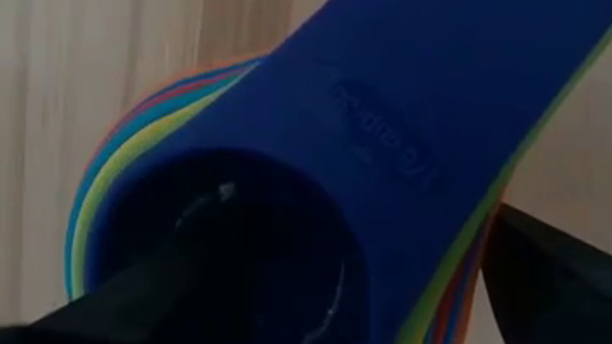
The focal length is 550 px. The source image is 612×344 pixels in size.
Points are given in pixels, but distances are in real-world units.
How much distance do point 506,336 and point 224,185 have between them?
2.19 inches

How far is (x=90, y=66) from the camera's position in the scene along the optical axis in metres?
0.172

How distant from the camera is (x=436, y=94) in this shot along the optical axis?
0.260 feet

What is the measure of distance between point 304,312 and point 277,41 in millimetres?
84

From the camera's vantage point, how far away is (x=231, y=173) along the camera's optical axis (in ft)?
0.312

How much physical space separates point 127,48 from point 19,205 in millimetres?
67

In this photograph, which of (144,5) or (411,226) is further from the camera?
(144,5)

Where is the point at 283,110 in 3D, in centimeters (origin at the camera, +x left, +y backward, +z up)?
(0.3, -8.2, 0.9)

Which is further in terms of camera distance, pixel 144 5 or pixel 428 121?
pixel 144 5

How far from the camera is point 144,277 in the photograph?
0.235 feet

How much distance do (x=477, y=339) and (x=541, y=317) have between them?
7.4 centimetres

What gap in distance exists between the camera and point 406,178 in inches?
3.12

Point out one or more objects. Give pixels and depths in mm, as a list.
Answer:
- cups [445,131]: 79 mm

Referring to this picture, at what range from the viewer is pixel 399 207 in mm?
79

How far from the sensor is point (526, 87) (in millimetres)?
78

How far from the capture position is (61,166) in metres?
0.181

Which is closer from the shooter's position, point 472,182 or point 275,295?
point 472,182

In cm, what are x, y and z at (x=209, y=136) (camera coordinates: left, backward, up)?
(1.4, -8.3, 0.5)
